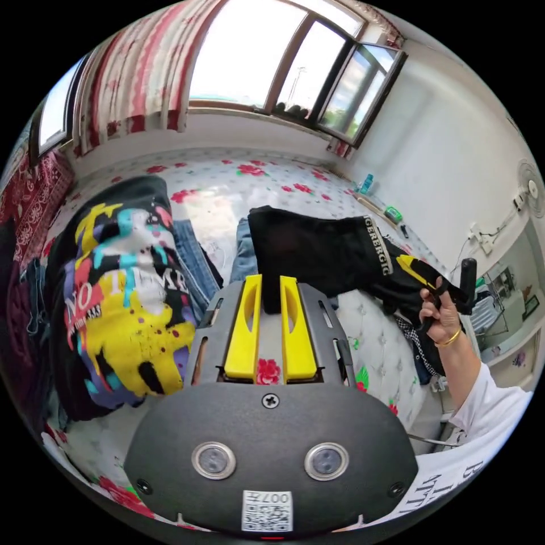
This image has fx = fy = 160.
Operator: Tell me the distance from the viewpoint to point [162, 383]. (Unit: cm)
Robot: 8.4 cm
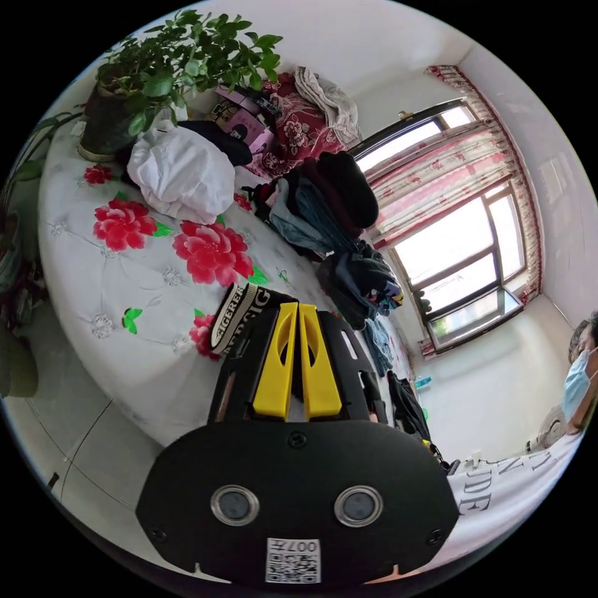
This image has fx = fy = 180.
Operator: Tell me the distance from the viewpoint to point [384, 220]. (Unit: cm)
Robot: 182.5 cm
